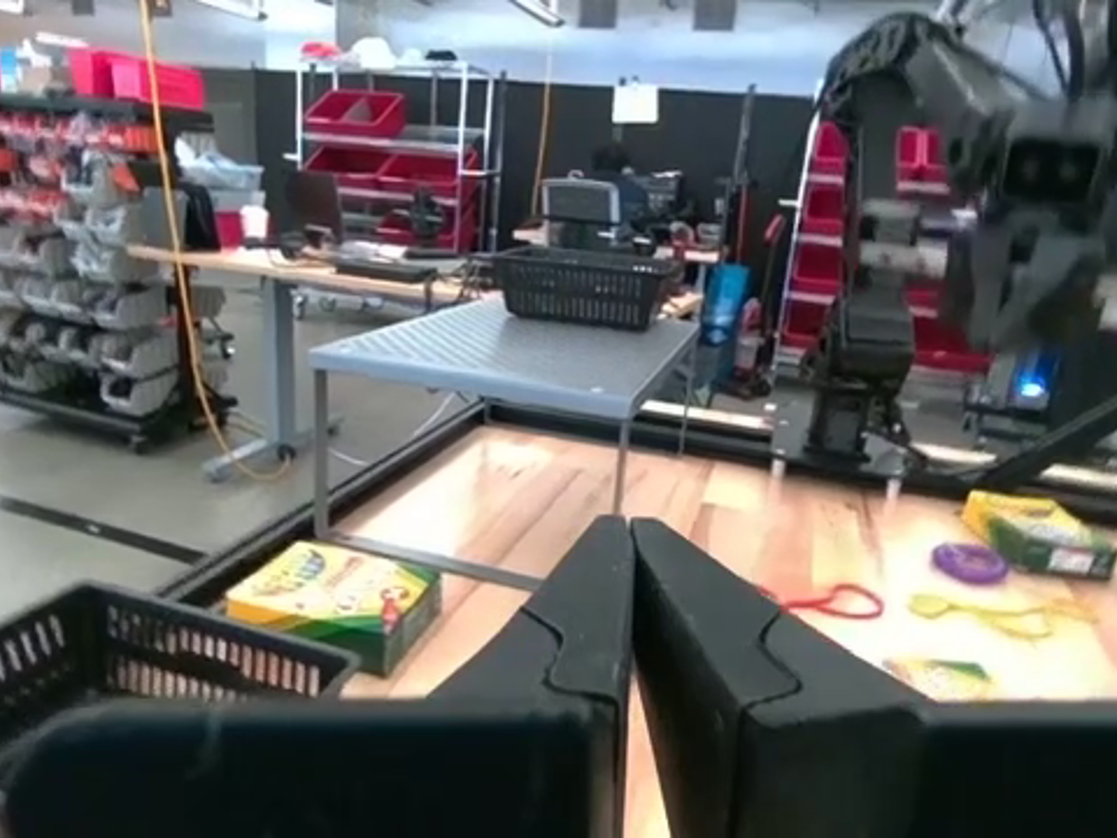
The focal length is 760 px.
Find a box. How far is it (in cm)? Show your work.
Position in the image: (331, 594)
Opposite edges: (263, 566), (425, 631)
Size in pixels = sqrt((425 - 263)^2 + (631 - 566)^2) = 175 px
Physical size: about 10.2 cm
Distance from the camera = focal length * physical size / size in pixels = 760 * 10.2 / 175 = 44.3 cm
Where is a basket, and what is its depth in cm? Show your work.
Position in the image: (573, 287)
Opposite edges: (494, 276), (663, 296)
Size in pixels = sqrt((663 - 494)^2 + (296 - 276)^2) = 170 px
Physical size: about 14.8 cm
Distance from the camera = focal length * physical size / size in pixels = 760 * 14.8 / 170 = 66.2 cm
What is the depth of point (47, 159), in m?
2.573
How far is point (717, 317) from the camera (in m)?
3.233
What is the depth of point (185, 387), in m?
2.800
